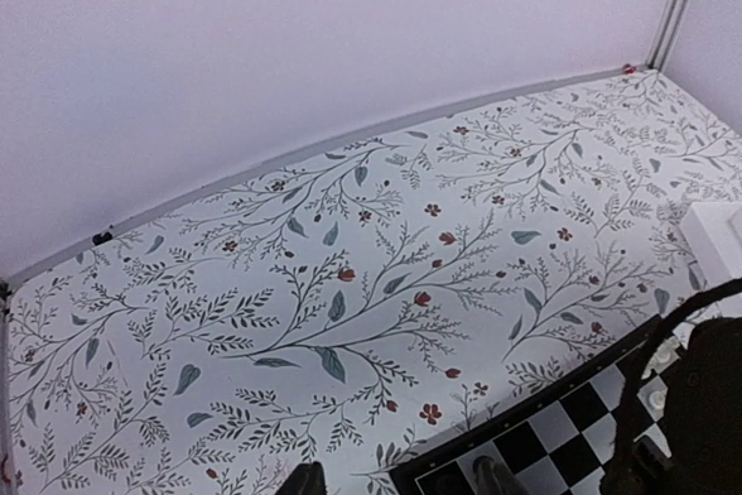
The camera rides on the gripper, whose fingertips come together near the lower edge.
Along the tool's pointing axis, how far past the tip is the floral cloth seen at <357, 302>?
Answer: 268 millimetres
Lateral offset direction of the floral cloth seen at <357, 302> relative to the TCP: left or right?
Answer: Left
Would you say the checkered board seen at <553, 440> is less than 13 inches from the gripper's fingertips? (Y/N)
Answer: Y
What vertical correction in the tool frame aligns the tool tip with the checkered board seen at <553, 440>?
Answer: Down: 159 millimetres
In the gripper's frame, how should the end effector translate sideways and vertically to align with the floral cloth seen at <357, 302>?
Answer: Left: 39 millimetres / down: 107 millimetres
